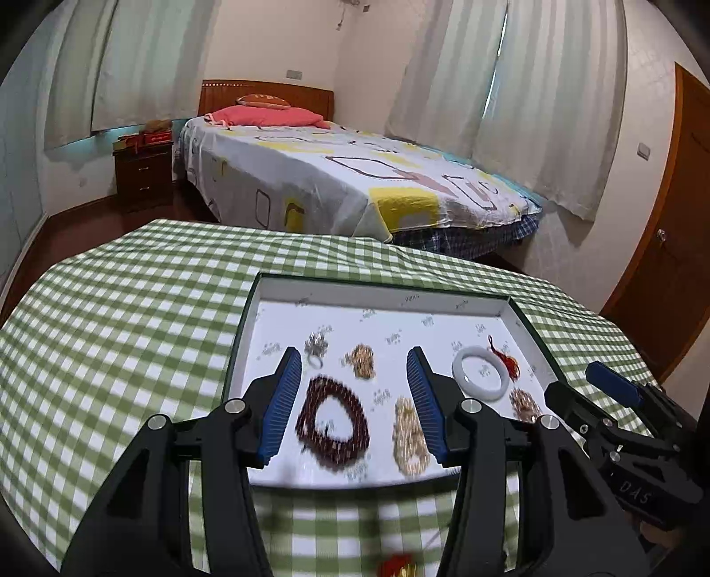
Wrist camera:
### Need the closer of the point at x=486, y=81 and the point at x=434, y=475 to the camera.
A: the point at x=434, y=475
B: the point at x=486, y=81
A

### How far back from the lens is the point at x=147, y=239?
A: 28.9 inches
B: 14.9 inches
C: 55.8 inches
B

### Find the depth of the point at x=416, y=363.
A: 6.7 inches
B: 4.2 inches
B

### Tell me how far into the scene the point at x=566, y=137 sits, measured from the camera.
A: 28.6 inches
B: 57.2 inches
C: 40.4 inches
C

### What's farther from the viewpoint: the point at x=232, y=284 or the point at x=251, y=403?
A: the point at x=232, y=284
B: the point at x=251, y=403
A

